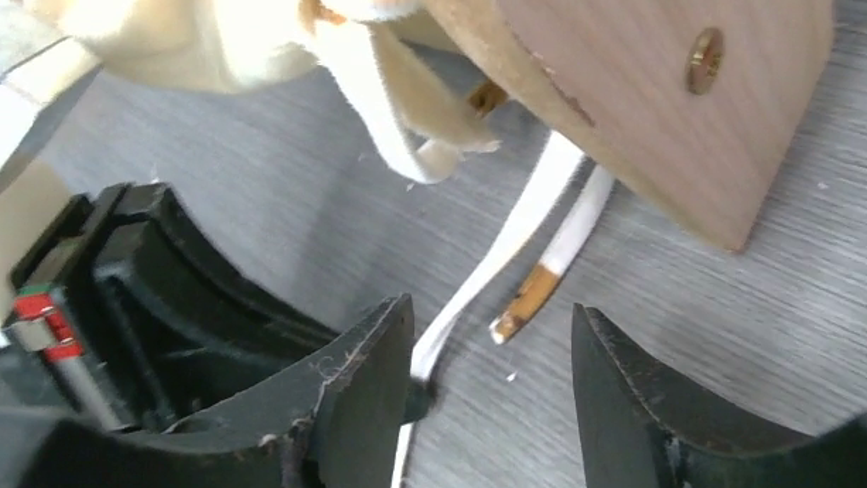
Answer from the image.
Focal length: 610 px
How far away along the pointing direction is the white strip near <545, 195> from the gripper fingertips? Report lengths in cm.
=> Approx. 6.7 cm
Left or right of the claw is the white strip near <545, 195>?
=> Right
